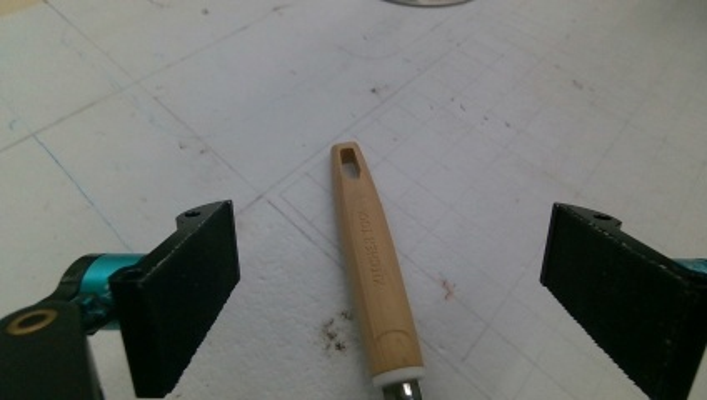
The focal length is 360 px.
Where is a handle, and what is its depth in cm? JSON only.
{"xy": [384, 314], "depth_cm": 14.3}
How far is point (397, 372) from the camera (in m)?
0.132
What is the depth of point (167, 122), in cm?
21.5
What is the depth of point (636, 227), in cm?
19.3
